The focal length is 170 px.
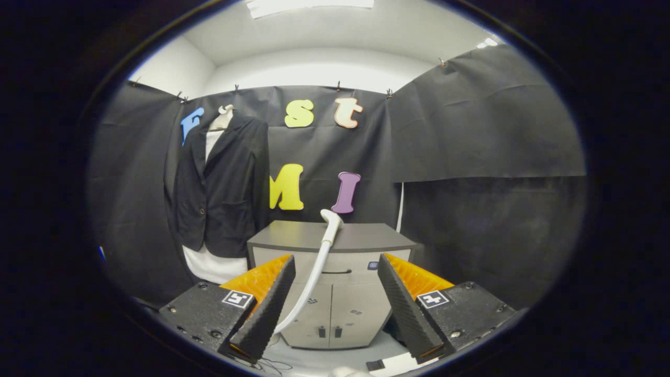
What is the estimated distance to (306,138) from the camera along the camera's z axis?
3.320ft

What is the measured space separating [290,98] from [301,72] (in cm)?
31.2

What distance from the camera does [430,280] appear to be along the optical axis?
0.088 m

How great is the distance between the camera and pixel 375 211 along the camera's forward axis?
3.647 feet

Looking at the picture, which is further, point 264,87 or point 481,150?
point 264,87

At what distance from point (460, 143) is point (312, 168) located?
80.8cm

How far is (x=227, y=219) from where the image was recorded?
499 millimetres

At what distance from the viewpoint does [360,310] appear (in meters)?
0.488

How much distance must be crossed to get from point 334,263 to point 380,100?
4.066ft

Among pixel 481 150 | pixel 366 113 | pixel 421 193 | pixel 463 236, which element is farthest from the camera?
pixel 366 113

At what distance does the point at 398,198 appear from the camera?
1082 mm

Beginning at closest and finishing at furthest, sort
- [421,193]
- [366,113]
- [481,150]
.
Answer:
[481,150], [421,193], [366,113]

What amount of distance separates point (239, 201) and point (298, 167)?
0.526 meters

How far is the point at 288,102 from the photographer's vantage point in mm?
971

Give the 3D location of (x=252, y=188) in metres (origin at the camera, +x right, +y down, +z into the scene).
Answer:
(-0.304, -0.027, 0.548)

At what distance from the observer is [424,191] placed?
86.0cm

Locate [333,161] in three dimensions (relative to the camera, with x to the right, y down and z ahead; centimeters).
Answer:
(-3.8, -24.6, 105.1)

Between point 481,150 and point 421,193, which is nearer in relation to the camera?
point 481,150

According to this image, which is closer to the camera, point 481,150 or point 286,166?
point 481,150

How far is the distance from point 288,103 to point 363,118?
523 mm

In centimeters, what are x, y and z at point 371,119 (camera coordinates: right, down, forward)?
(22.6, -60.1, 106.8)

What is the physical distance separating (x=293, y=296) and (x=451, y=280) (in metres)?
0.694

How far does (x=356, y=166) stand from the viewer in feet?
3.554
